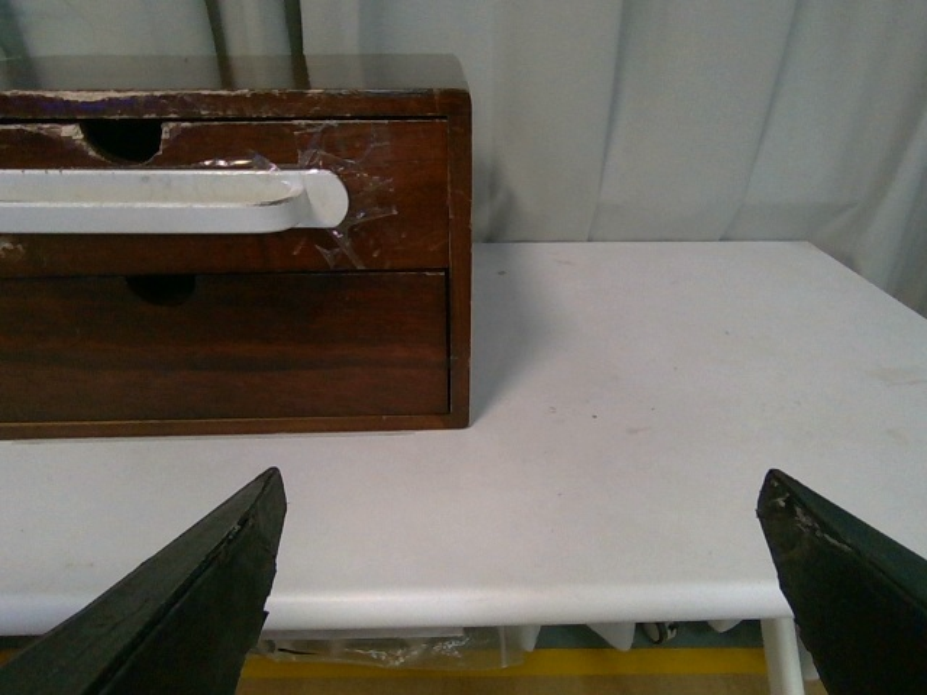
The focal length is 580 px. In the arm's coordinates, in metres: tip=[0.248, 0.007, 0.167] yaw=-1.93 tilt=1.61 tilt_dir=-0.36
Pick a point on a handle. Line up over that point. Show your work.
Handle: pixel (44, 201)
Going straight down, the gripper lands: below the picture
Offset right in the picture ≈ -0.224 m
Offset up in the picture ≈ 0.217 m
Picture right, in the arm's axes = (cos(yaw), sin(yaw)) = (cos(-1.93), sin(-1.93)) = (-0.352, -0.936)
Picture up, in the arm's axes = (-sin(yaw), cos(yaw)) = (0.936, -0.352)
Move = offset right * picture right + offset up * picture up = -0.224 * (-0.352, -0.936) + 0.217 * (0.936, -0.352) = (0.282, 0.133) m
New position = tip + move = (0.248, 0.007) + (0.282, 0.133) = (0.530, 0.140) m
Length of the move = sqrt(0.282^2 + 0.133^2) = 0.312 m
Lined up before the move (within 0.02 m)? 0.312 >= 0.02, so no
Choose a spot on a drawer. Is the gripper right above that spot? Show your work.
Drawer: pixel (162, 354)
Going straight down, the gripper lands: below the picture
Offset right in the picture ≈ -0.195 m
Offset up in the picture ≈ 0.234 m
Picture right, in the arm's axes = (cos(yaw), sin(yaw)) = (cos(-1.93), sin(-1.93)) = (-0.352, -0.936)
Picture up, in the arm's axes = (-sin(yaw), cos(yaw)) = (0.936, -0.352)
Move = offset right * picture right + offset up * picture up = -0.195 * (-0.352, -0.936) + 0.234 * (0.936, -0.352) = (0.288, 0.100) m
New position = tip + move = (0.248, 0.007) + (0.288, 0.100) = (0.536, 0.107) m
Length of the move = sqrt(0.288^2 + 0.100^2) = 0.305 m
Lined up (within 0.02 m)? 0.305 >= 0.02, so no
